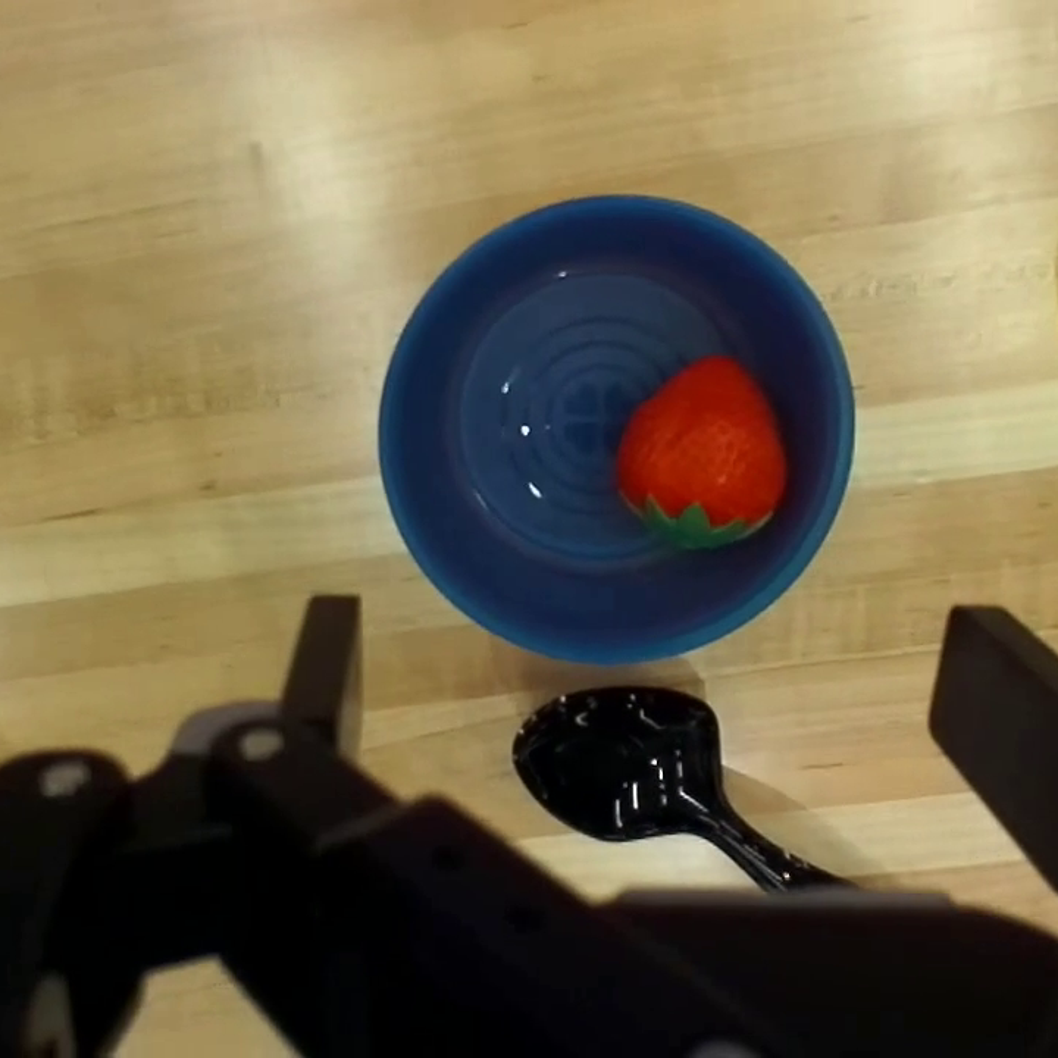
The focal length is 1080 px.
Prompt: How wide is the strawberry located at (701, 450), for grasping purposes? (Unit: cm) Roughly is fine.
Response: That'd be about 4 cm.

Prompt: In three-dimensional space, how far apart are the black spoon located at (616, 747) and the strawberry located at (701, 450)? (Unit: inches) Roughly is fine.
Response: It comes to 4 in.

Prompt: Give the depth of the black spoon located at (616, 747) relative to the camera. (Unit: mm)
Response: I'd say 328 mm.

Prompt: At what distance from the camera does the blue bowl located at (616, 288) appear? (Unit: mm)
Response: Depth: 300 mm.

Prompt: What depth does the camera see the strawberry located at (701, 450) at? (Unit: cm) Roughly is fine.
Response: About 27 cm from the camera.

